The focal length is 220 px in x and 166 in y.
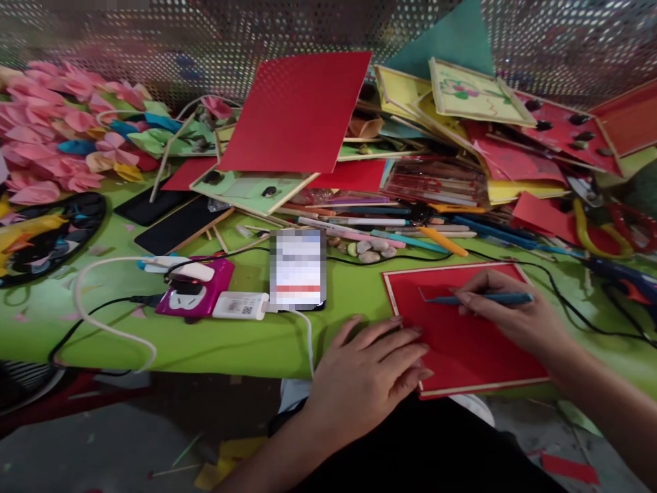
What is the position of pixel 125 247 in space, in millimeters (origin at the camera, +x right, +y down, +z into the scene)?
(-309, 3, 344)

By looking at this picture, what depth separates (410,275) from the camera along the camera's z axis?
301 millimetres

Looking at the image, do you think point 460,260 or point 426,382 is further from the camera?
point 460,260

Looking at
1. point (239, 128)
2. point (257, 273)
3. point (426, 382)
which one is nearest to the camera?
point (426, 382)

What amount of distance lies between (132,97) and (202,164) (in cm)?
20.7

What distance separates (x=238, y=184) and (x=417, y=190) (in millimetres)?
282

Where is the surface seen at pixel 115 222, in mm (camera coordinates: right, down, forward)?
(-350, -52, 371)

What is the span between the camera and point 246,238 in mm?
343

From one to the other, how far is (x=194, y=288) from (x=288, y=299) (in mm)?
110

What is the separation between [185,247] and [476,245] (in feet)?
1.459

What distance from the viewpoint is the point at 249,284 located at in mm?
302

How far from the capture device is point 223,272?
28.7 centimetres

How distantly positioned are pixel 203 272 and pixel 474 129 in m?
0.444

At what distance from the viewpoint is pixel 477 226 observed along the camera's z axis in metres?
0.322

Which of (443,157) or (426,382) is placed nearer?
(426,382)

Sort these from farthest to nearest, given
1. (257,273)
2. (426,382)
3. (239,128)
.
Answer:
(239,128), (257,273), (426,382)

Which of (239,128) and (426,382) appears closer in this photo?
(426,382)

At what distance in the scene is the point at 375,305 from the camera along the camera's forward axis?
0.918ft

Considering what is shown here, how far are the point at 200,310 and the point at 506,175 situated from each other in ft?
1.461

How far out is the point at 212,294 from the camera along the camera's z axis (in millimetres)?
270

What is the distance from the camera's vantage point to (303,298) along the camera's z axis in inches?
10.96

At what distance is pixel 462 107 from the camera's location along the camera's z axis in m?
0.285

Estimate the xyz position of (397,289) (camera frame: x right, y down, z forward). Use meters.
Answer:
(0.095, 0.077, 0.291)
